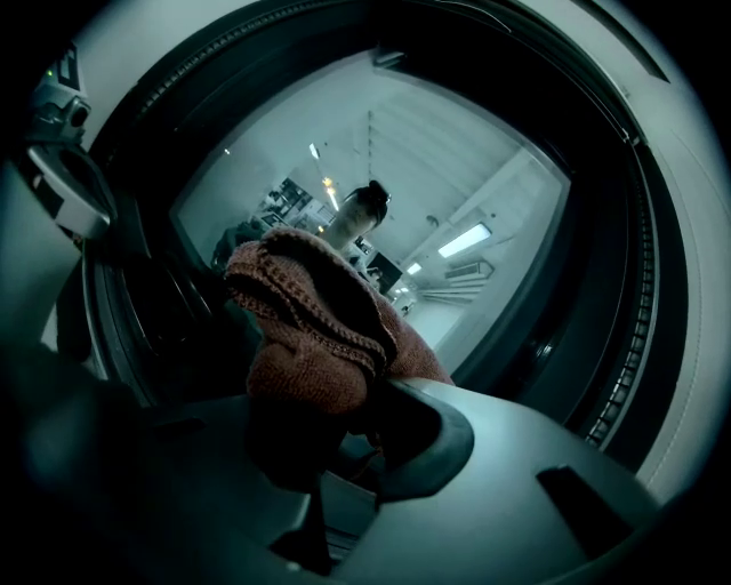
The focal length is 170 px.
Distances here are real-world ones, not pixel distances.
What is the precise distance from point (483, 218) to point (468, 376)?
7.205 feet

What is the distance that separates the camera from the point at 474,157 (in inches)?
48.35

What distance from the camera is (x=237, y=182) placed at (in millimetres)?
374

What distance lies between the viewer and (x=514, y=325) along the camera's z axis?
20.8 centimetres

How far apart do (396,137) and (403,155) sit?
24.8 centimetres

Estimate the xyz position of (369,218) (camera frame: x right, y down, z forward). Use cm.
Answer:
(0.7, -27.8, 65.4)

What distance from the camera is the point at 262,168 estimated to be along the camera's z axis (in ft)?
1.344

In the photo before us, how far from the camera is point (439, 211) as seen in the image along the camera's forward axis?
224.4cm

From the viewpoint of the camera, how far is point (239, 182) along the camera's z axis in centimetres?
38.0

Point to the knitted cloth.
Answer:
(320, 331)

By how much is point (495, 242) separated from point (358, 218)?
2.131 metres

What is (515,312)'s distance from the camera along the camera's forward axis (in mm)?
219

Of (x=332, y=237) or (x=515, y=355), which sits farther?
(x=332, y=237)

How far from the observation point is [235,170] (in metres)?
0.338

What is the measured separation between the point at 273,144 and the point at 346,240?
42.3 cm

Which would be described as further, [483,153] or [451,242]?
[451,242]

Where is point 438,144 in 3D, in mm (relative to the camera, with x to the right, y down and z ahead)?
(723, -1485, 1394)

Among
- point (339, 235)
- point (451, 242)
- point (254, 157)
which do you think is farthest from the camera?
point (451, 242)
